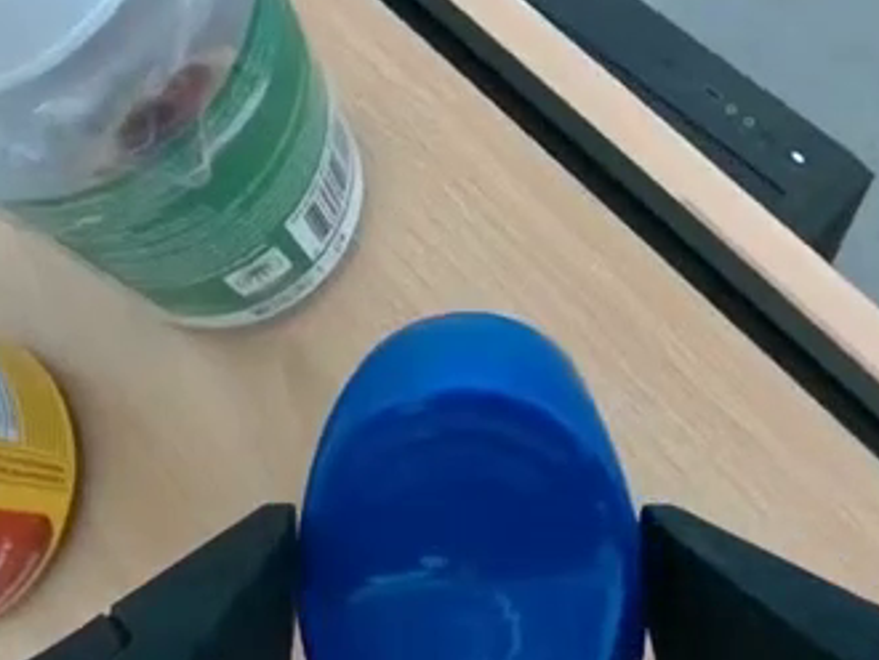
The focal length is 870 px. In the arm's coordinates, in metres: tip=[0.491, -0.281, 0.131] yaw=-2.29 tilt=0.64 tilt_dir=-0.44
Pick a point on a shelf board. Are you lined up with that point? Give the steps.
Shelf board: pixel (803, 517)
Spot straight below the gripper: (481, 534)
Offset right in the picture ≈ 0.057 m
Offset up in the picture ≈ 0.010 m
Picture right, in the arm's axes = (cos(yaw), sin(yaw)) = (cos(-2.29), sin(-2.29)) = (-0.659, -0.752)
Picture up, in the arm's axes = (-sin(yaw), cos(yaw)) = (0.752, -0.659)
Move = offset right × picture right + offset up × picture up = 0.057 × (-0.659, -0.752) + 0.010 × (0.752, -0.659) = (-0.030, -0.049) m
Target = tip + move = (0.491, -0.281) + (-0.030, -0.049) = (0.461, -0.330) m
Length of the move = √((-0.030)² + (-0.049)²) = 0.057 m
Lined up (within 0.02 m)? 0.057 ≥ 0.02, so no
